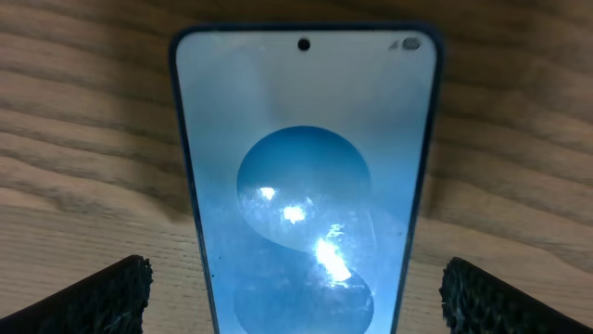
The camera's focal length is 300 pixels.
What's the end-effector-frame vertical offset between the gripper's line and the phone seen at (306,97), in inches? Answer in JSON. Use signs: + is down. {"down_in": -2.1}
